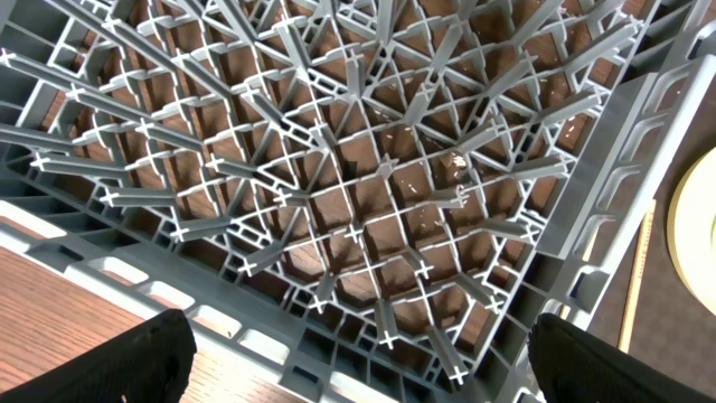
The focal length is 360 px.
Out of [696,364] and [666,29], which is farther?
[696,364]

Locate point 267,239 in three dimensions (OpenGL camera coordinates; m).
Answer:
(-0.083, -0.033, -0.324)

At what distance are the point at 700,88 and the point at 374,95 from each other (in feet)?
0.76

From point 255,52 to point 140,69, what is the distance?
10.7 centimetres

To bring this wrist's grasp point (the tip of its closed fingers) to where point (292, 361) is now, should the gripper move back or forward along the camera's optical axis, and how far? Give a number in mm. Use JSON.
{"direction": "forward", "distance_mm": 164}

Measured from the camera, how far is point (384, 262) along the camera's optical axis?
32.5 centimetres

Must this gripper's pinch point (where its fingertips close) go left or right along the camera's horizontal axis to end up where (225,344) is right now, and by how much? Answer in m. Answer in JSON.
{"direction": "left", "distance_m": 0.089}

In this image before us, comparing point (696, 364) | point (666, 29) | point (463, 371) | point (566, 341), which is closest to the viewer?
point (566, 341)

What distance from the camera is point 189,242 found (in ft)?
1.09

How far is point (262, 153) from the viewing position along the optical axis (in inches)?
13.01

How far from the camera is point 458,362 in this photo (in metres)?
0.26

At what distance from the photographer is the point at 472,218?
0.33m

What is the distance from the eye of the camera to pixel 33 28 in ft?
1.05

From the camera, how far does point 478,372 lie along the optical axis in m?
0.32

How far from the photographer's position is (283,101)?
1.070 feet

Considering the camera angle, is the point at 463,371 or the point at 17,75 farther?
the point at 17,75

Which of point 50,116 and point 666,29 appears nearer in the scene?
point 666,29

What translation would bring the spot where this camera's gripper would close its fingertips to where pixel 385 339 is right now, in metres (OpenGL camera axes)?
(0.018, -0.059, -0.149)

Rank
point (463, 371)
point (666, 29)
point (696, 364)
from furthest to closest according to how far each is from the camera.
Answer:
point (696, 364), point (666, 29), point (463, 371)

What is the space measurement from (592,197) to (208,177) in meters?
0.32

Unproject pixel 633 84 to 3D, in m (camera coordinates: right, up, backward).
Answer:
(0.226, 0.097, -0.297)

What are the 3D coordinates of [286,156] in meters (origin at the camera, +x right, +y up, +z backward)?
(-0.065, 0.041, -0.322)

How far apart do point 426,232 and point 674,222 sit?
0.22 meters

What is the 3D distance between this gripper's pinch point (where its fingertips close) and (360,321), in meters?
0.24

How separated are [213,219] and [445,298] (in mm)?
215

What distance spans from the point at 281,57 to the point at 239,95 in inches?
2.02

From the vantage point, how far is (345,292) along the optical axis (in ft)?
1.10
